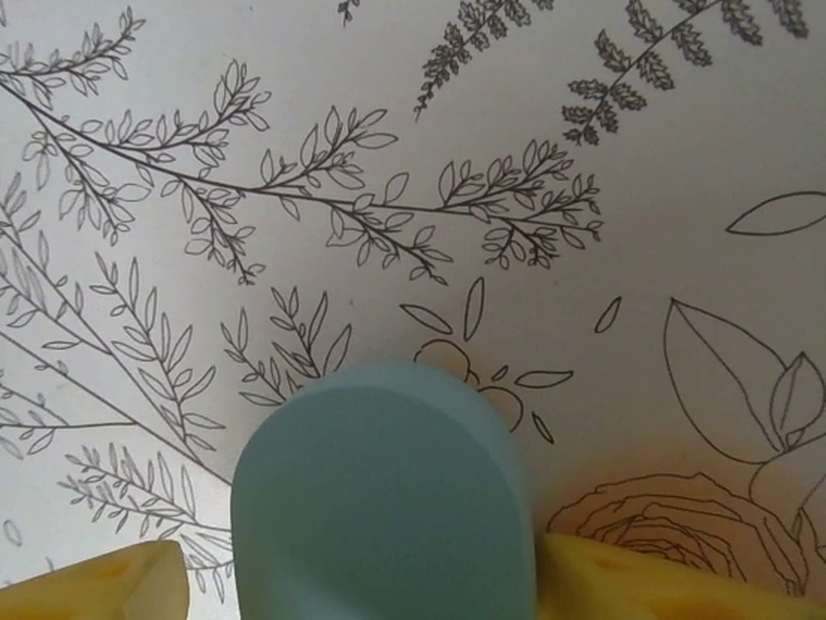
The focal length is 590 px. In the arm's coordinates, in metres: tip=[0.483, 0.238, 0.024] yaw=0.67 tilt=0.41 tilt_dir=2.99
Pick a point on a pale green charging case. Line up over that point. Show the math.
Pale green charging case: at (383, 534)
Spot straight below the gripper: (359, 565)
Error right in the image ~ 0.007 m
Error up in the image ~ 0.012 m
Image right, in the arm's axes = (cos(yaw), sin(yaw)) = (cos(0.67), sin(0.67)) = (0.784, 0.621)
Image up, in the arm's axes = (-sin(yaw), cos(yaw)) = (-0.621, 0.784)
Move = error right * image right + error up * image up = 0.007 * (0.784, 0.621) + 0.012 * (-0.621, 0.784) = (-0.002, 0.014) m
Goal = tip + move = (0.483, 0.238) + (-0.002, 0.014) = (0.481, 0.252) m
Distance to move = sqrt((-0.002)**2 + 0.014**2) = 0.014 m
Lined up already (within 0.02 m)? 0.014 < 0.02, so yes
